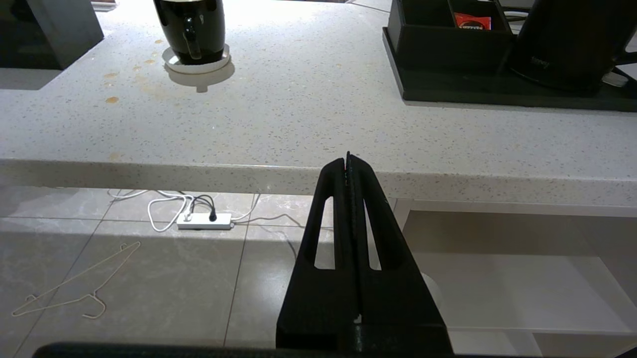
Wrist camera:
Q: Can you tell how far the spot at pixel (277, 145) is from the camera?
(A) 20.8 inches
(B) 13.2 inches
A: (B)
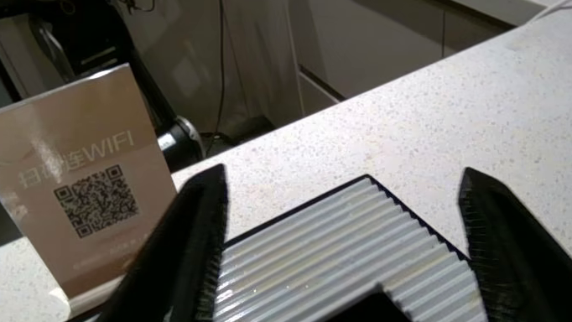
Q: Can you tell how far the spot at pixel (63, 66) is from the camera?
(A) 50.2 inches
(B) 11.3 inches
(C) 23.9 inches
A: (A)
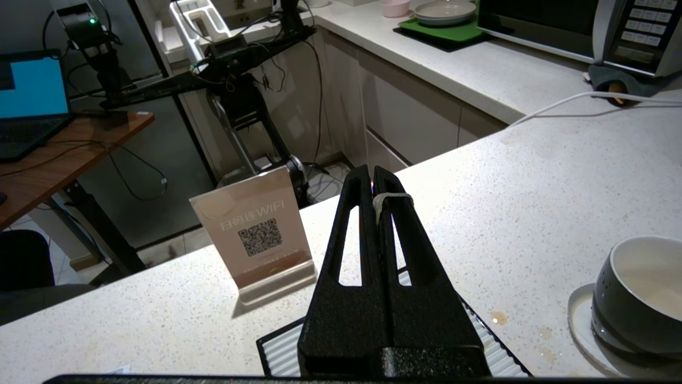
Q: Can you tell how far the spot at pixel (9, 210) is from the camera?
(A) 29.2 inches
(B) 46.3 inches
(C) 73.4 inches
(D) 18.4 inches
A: (A)
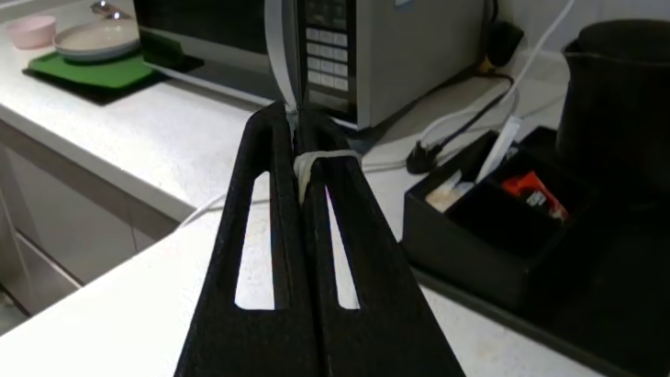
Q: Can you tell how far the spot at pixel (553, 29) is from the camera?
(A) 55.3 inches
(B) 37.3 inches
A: (B)
